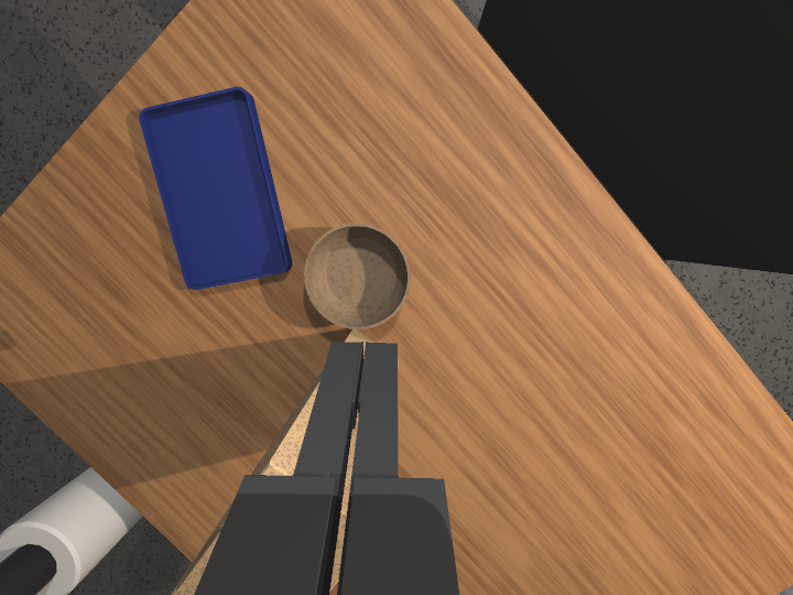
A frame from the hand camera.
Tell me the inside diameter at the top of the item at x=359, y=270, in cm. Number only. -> 8
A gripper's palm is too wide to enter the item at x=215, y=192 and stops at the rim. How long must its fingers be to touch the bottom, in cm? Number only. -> 1
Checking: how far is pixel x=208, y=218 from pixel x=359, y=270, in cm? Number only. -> 14
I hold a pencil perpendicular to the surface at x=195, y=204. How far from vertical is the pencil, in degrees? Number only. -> 0
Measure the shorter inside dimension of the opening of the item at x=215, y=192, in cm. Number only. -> 9
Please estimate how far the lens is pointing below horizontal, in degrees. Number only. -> 80
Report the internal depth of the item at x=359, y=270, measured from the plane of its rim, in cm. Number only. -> 3
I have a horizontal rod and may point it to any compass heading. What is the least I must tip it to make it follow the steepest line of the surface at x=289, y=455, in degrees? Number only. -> 90
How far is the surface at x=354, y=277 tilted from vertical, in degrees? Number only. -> 90
